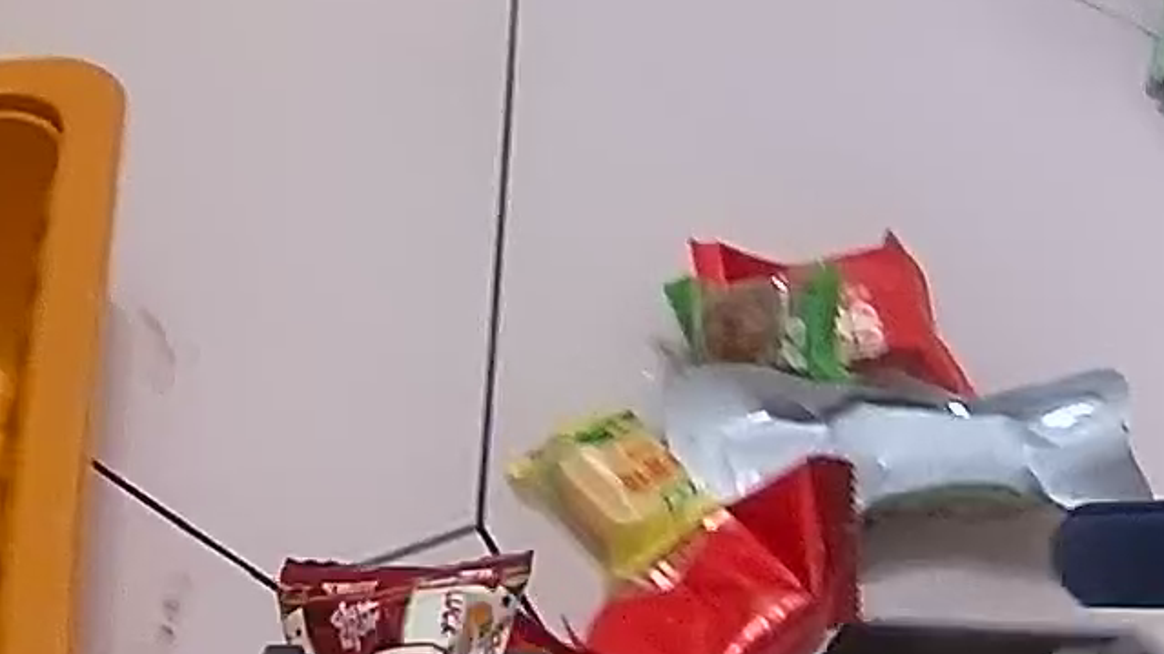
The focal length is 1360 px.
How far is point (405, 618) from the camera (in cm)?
16.0
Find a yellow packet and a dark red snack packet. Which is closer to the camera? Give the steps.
Yellow packet: at (605, 472), depth: about 28.8 cm
Dark red snack packet: at (403, 645), depth: about 15.6 cm
Comparison: 15.6 < 28.8
Answer: dark red snack packet
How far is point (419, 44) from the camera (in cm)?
41.3
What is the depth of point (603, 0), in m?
0.439
